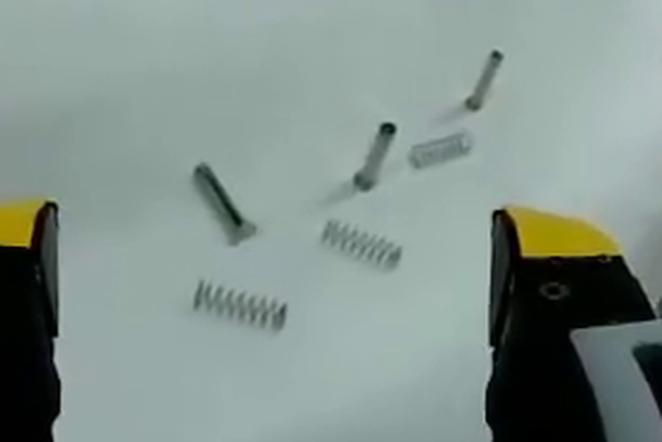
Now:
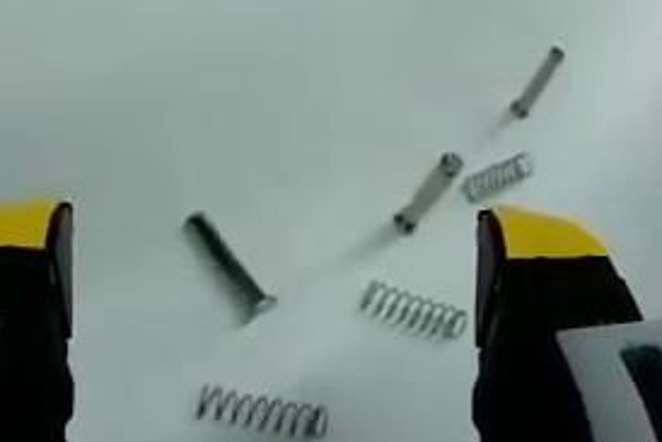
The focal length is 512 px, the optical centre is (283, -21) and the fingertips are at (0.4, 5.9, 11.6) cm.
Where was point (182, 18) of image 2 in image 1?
[198, 29]
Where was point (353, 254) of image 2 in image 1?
[321, 201]
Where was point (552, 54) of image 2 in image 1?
[492, 55]
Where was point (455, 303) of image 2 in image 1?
[396, 240]
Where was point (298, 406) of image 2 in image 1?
[268, 302]
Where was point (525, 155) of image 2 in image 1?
[466, 134]
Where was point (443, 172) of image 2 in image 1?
[383, 138]
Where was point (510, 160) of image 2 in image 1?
[453, 137]
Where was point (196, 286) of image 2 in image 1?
[200, 215]
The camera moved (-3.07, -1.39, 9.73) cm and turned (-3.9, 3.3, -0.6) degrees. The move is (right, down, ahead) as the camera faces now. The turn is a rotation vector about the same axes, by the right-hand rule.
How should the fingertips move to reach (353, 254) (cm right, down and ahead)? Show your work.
Same point in image 1: (321, 201)
Lens distortion: too large to triangulate
Estimated depth ≈ 22.9 cm
Right of the camera ≈ 3.5 cm
Down from the camera ≈ 13.8 cm
Offset = (right, down, depth) - fingertips = (3.5, 13.8, 22.9) - (0.4, 5.9, 11.6) = (3.1, 7.9, 11.3) cm
Between the fingers? no
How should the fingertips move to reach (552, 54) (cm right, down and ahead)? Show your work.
Same point in image 1: (492, 55)
Lens distortion: too large to triangulate
Estimated depth ≈ 30.6 cm
Right of the camera ≈ 17.9 cm
Down from the camera ≈ 5.0 cm
Offset = (right, down, depth) - fingertips = (17.9, 5.0, 30.6) - (0.4, 5.9, 11.6) = (17.5, -0.9, 19.0) cm
Between the fingers? no
